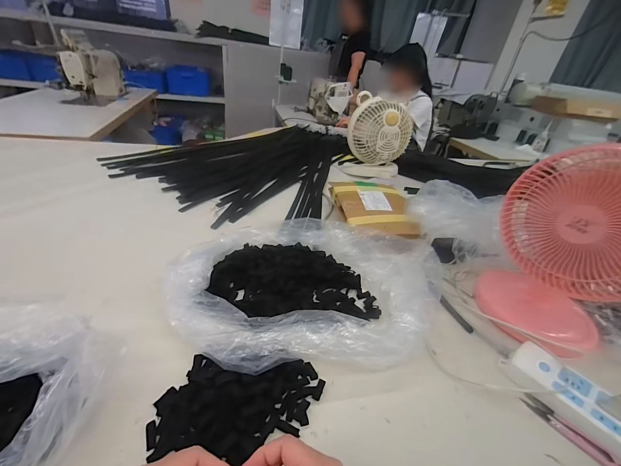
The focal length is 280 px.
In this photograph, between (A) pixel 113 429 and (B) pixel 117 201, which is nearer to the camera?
(A) pixel 113 429

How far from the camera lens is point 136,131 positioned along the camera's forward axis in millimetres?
1516

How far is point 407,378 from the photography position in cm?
38.2

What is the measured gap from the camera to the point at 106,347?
310 millimetres

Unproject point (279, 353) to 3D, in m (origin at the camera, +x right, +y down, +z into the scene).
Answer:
(-0.040, 0.157, 0.364)

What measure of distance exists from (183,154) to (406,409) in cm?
99.1

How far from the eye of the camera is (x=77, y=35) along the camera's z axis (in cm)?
150.9

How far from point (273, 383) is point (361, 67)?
2.588 metres

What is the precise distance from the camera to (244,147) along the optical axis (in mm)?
1092

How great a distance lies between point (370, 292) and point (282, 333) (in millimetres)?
222

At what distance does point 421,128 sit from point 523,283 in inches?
54.63

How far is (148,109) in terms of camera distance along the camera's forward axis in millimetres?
1819

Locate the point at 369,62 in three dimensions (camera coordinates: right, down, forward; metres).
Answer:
(0.490, -1.413, 2.321)

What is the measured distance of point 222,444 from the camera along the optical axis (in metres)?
0.288

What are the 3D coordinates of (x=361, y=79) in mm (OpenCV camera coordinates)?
(438, -1331, 2427)

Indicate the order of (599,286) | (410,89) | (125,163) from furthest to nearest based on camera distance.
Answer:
(410,89) > (125,163) > (599,286)

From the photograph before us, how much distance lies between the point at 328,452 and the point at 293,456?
108 millimetres

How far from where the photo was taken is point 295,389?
35.2cm

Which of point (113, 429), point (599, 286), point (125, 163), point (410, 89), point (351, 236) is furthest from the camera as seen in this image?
point (410, 89)

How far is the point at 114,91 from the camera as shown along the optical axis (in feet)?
5.418

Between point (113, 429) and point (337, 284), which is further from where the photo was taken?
point (337, 284)

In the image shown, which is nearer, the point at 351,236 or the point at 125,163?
the point at 351,236

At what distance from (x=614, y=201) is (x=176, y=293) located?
60.5 cm
